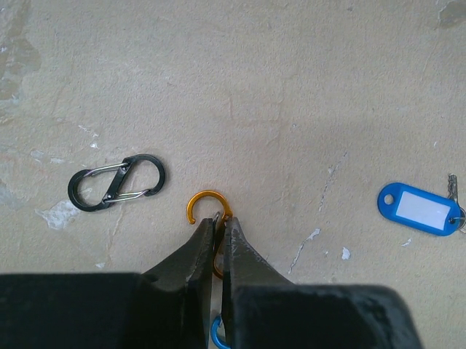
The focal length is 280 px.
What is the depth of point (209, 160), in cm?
15.4
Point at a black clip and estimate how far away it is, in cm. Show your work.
Position in the image: (112, 196)
Edge pixels: (68, 196), (164, 169)
Size in pixels = √((164 - 68)² + (196 - 169)²) = 100 px
True size ≈ 5.1 cm
Distance = focal length · true size / size in pixels = 280 · 5.1 / 100 = 14.3 cm
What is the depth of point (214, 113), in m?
0.15
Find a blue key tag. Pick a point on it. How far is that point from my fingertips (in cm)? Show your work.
Where the fingertips would meet: at (220, 224), depth ≈ 14.8 cm
Blue key tag: at (403, 203), depth ≈ 15.9 cm
Ahead = object depth - fingertip depth = 15.9 - 14.8 = 1.1 cm
Right of the fingertips ≈ 10.3 cm
Down from the fingertips ≈ -1.0 cm
Total distance = √(ahead² + right² + down²) = √(1.1² + 10.3² + (-1.0)²) = 10.4 cm
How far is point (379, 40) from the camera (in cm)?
15.7
